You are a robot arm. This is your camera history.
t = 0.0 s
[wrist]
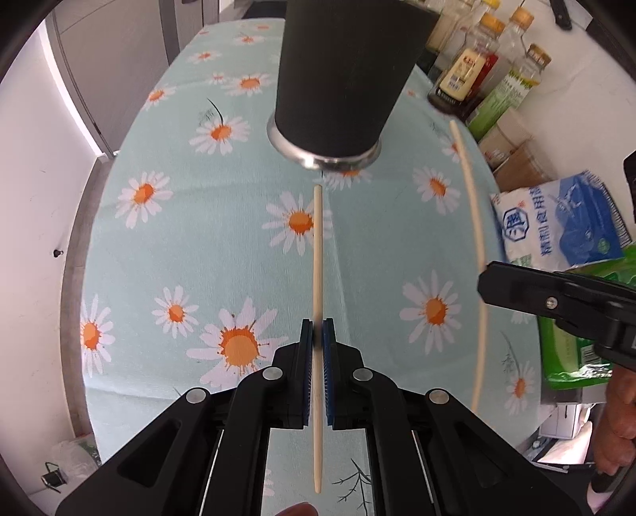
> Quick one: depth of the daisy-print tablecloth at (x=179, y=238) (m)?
0.169 meters.
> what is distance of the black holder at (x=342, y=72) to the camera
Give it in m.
0.123 meters.
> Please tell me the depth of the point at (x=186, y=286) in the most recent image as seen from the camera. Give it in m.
0.159 meters.
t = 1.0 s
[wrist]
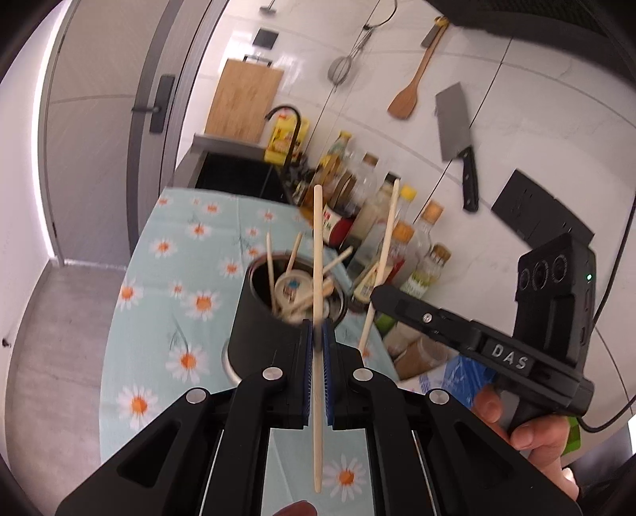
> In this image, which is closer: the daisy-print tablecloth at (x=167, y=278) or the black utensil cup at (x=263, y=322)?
The black utensil cup.
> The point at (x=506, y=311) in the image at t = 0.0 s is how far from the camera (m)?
0.201 meters.
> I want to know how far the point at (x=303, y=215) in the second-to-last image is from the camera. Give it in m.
0.193 meters.
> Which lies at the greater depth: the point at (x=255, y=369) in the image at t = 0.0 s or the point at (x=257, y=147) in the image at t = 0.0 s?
The point at (x=257, y=147) in the image at t = 0.0 s.
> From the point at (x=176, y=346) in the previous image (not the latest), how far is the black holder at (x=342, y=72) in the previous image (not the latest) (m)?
0.218 meters.
